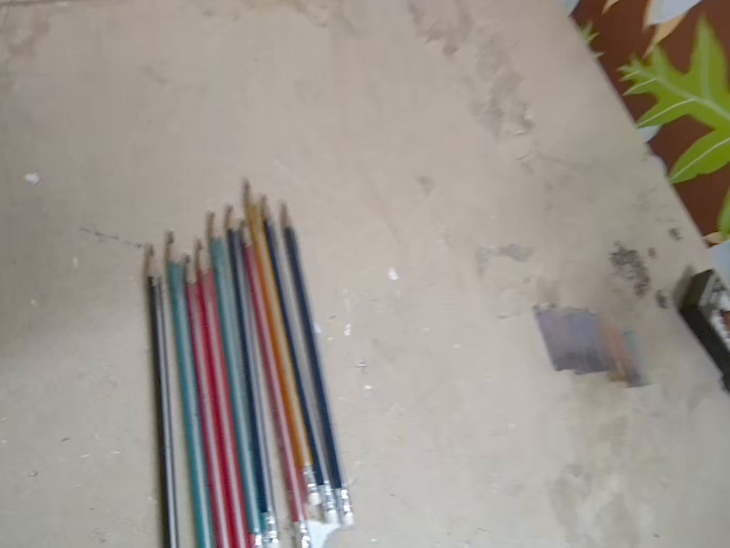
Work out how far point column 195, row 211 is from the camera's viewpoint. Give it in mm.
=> 290 millimetres
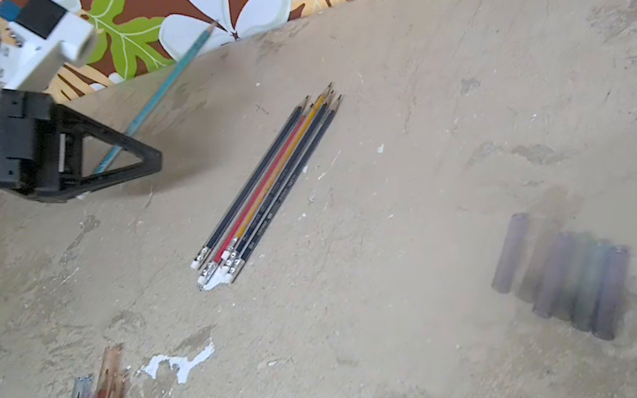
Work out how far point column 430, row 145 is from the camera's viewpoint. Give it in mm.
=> 352 millimetres
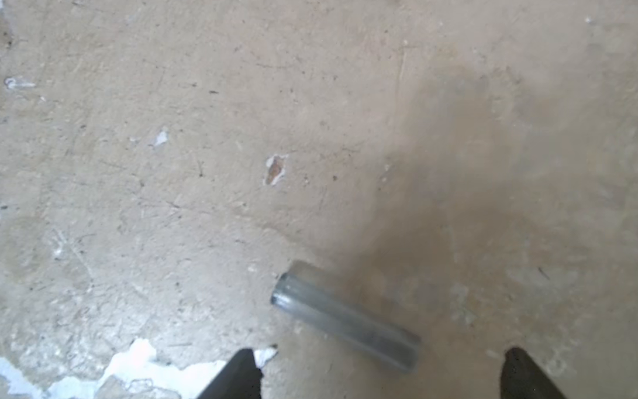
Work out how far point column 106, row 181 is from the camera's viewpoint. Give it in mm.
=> 139 millimetres
